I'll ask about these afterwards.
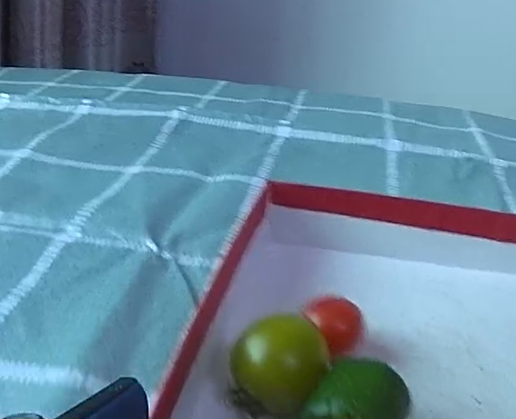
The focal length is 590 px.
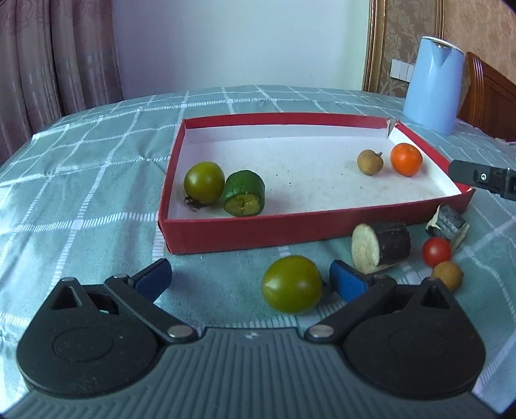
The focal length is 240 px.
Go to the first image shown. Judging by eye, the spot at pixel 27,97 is 0.52 meters from the camera.
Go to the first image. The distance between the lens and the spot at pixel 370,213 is 0.31 meters.
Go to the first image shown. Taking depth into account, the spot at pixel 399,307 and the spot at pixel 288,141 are 0.23 meters apart.
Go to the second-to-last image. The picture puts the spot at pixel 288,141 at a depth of 0.47 meters.
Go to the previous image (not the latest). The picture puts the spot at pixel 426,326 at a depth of 0.26 meters.
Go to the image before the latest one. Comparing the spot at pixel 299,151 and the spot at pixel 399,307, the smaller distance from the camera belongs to the spot at pixel 399,307.
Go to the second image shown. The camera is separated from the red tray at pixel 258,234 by 0.16 meters.
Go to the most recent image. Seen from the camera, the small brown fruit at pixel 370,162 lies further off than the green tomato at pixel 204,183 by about 0.05 meters.
